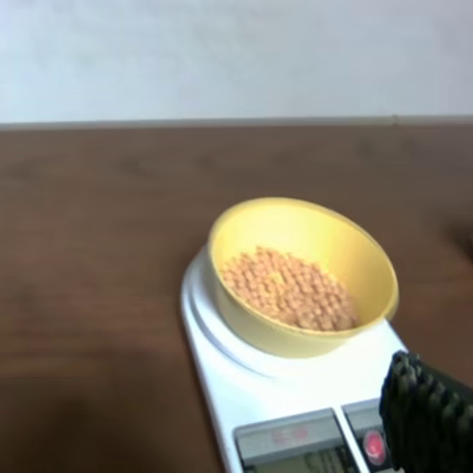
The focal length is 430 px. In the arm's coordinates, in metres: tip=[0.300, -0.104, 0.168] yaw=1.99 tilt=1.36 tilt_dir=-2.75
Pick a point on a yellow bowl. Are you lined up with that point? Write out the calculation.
Yellow bowl: at (372, 275)
Going straight down, the gripper lands: below the picture
Gap right in the picture ≈ 0.144 m
Gap up in the picture ≈ 0.159 m
Picture right, in the arm's axes = (cos(yaw), sin(yaw)) = (cos(1.99), sin(1.99)) = (-0.407, 0.913)
Picture up, in the arm's axes = (-sin(yaw), cos(yaw)) = (-0.913, -0.407)
Move = gap right × picture right + gap up × picture up = 0.144 × (-0.407, 0.913) + 0.159 × (-0.913, -0.407) = (-0.204, 0.067) m
Goal = tip + move = (0.300, -0.104) + (-0.204, 0.067) = (0.096, -0.037) m
Distance to move = √((-0.204)² + 0.067²) = 0.215 m
Lined up (within 0.02 m)? 0.215 ≥ 0.02, so no
